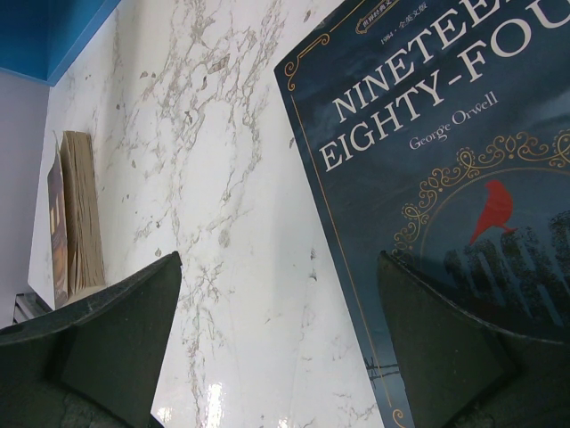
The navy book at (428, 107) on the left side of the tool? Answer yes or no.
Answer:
no
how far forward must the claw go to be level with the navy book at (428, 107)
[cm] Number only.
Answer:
4.6
